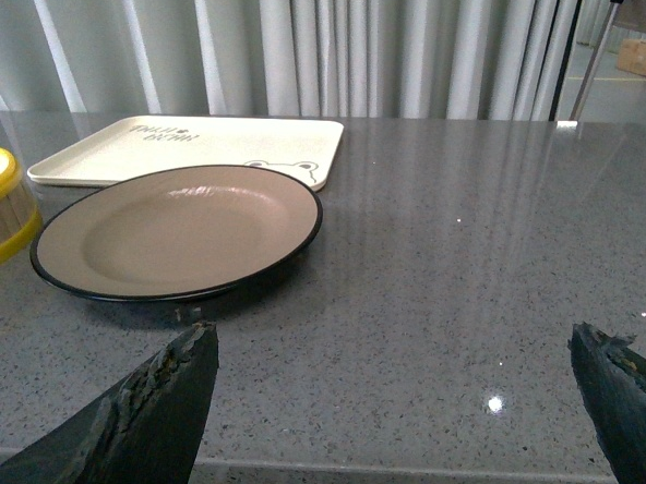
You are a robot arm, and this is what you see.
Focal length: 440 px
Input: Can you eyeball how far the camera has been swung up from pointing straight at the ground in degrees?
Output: 59°
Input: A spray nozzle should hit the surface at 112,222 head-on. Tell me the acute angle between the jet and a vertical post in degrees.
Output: 32°
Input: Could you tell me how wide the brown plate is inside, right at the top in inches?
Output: 8.0 inches
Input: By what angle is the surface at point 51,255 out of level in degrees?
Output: 22°
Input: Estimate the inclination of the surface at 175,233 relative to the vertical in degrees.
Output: 85°
